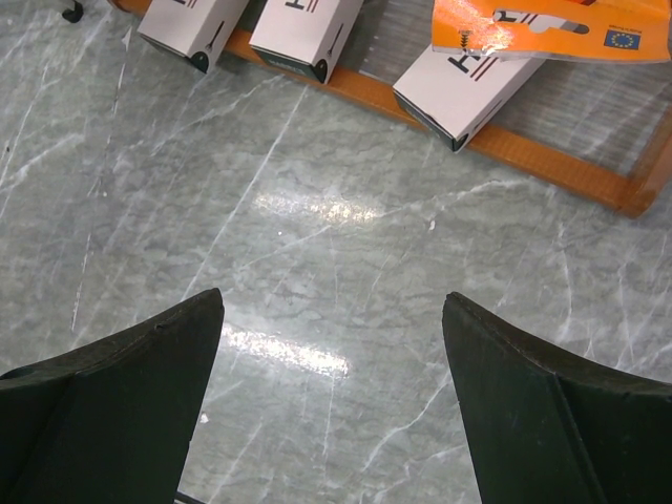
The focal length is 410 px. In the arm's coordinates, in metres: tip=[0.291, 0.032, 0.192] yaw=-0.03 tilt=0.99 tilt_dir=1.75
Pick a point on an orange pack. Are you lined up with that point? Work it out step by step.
Orange pack: at (607, 30)
Going straight down, the gripper lands at: (410, 291)
Error right in the image ≈ 0.091 m
Error up in the image ≈ 0.082 m
Image right, in the arm's axes = (cos(yaw), sin(yaw)) = (cos(-0.03), sin(-0.03)) = (1.000, -0.030)
Image up, in the arm's axes = (-sin(yaw), cos(yaw)) = (0.030, 1.000)
Move = error right * image right + error up * image up = 0.091 * (1.000, -0.030) + 0.082 * (0.030, 1.000) = (0.093, 0.079) m
Target = tip + move = (0.291, 0.032) + (0.093, 0.079) = (0.384, 0.111) m
Length of the move = sqrt(0.093^2 + 0.079^2) = 0.122 m
Lined up (within 0.02 m)? 0.122 >= 0.02, so no
